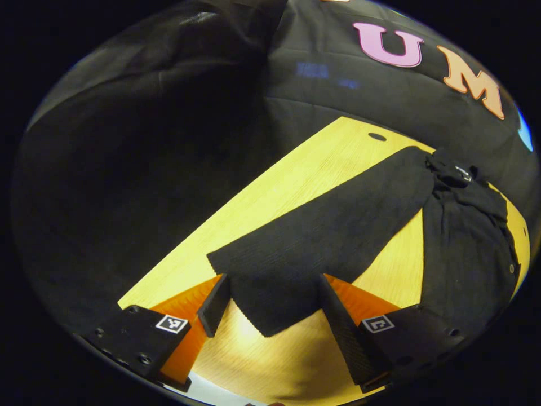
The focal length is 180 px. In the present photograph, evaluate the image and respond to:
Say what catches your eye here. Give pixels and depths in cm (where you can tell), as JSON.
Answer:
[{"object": "yellow wooden table", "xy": [304, 175], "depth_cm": 23.0}, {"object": "rumpled collar", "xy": [449, 172]}, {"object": "black button-front garment", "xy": [464, 248]}]

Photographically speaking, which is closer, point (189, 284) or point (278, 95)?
point (189, 284)

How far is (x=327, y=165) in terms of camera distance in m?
0.252

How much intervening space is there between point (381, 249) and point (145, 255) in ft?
2.015

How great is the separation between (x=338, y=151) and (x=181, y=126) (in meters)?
0.408

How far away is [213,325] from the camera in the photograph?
0.081 metres

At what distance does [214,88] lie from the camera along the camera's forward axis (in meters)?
0.428

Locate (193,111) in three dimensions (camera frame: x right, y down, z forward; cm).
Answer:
(-22.2, -29.6, 41.4)

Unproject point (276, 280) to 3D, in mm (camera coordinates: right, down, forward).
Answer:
(4, 67, 124)

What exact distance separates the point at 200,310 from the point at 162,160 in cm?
45.7

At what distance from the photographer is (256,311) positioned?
0.105m

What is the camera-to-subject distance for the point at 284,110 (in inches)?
28.86

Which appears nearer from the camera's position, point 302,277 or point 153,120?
point 302,277

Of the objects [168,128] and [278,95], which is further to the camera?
[278,95]

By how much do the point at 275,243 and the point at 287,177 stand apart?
4.25 inches

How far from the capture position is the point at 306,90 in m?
0.627

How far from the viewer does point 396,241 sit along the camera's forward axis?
147 millimetres

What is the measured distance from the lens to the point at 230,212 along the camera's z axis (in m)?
0.178
